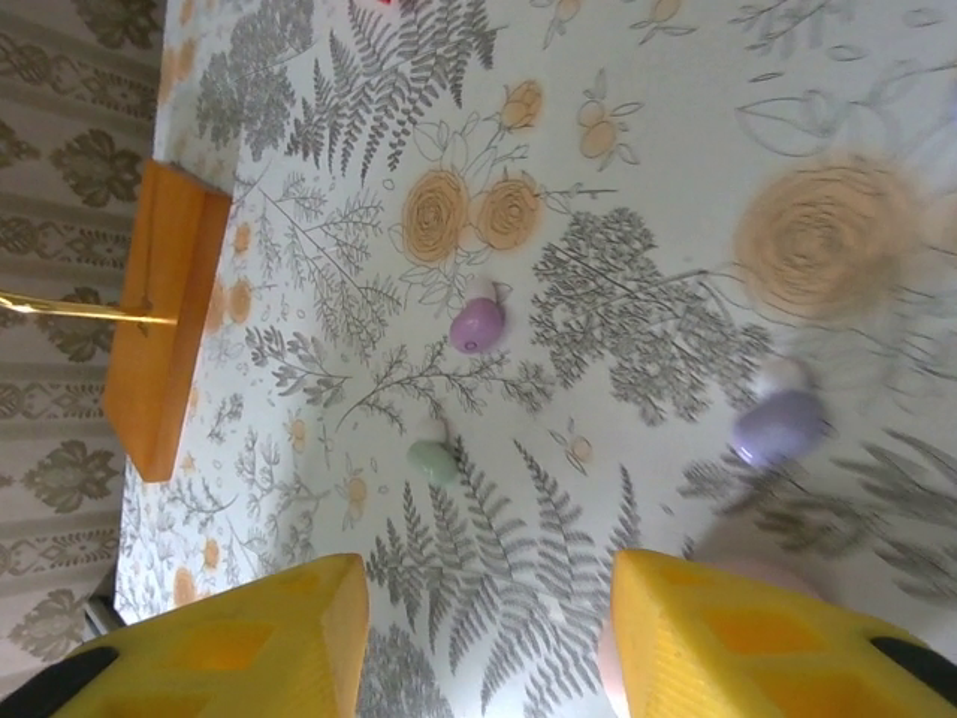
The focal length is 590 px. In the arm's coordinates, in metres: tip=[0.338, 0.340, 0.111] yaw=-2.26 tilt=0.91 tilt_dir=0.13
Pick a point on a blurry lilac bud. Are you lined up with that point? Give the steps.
Blurry lilac bud: at (778, 428)
Spot straight below the gripper: (721, 514)
Error right in the picture ≈ 0.020 m
Error up in the picture ≈ 0.023 m
Picture right, in the arm's axes = (cos(yaw), sin(yaw)) = (cos(-2.26), sin(-2.26)) = (-0.636, -0.772)
Picture up, in the arm's axes = (-sin(yaw), cos(yaw)) = (0.772, -0.636)
Move = error right × picture right + error up × picture up = 0.020 × (-0.636, -0.772) + 0.023 × (0.772, -0.636) = (0.005, -0.030) m
Goal = tip + move = (0.338, 0.340) + (0.005, -0.030) = (0.343, 0.310) m
Length of the move = √(0.005² + (-0.030)²) = 0.030 m
Lined up (within 0.02 m)? 0.030 ≥ 0.02, so no
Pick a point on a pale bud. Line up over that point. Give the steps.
Pale bud: at (434, 458)
Spot straight below the gripper: (721, 514)
Error right in the picture ≈ -0.104 m
Error up in the picture ≈ 0.014 m
Picture right, in the arm's axes = (cos(yaw), sin(yaw)) = (cos(-2.26), sin(-2.26)) = (-0.636, -0.772)
Picture up, in the arm's axes = (-sin(yaw), cos(yaw)) = (0.772, -0.636)
Move = error right × picture right + error up × picture up = -0.104 × (-0.636, -0.772) + 0.014 × (0.772, -0.636) = (0.077, 0.071) m
Goal = tip + move = (0.338, 0.340) + (0.077, 0.071) = (0.415, 0.411) m
Length of the move = √(0.077² + 0.071²) = 0.105 m
Lined up before moving (within 0.02 m)? 0.105 ≥ 0.02, so no
